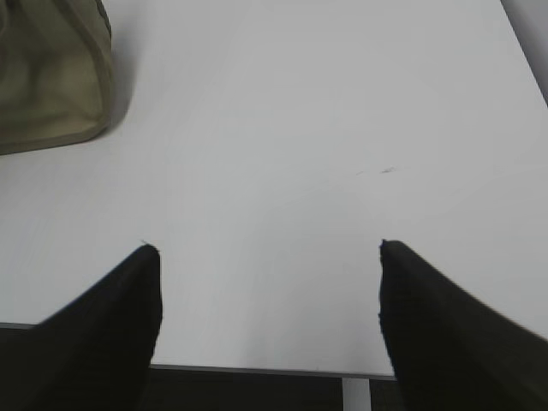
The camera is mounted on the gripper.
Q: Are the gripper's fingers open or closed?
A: They are open, with a wide gap between them.
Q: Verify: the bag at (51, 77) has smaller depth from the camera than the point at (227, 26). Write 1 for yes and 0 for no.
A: 1
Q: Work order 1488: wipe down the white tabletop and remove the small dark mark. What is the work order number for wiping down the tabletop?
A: Work order 1488
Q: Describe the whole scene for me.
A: The camera looks down at a plain white or light grey tabletop that is mostly empty, apart from a small dark mark. Part of an olive-brown item that looks like fabric shows in the top left corner. Two dark gripper fingers reach in from the bottom, near the edge of the table.
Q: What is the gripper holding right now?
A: The gripper isn't holding anything; its two dark fingers are apart with nothing between them.
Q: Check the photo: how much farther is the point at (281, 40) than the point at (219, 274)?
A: Roughly 18 cm.
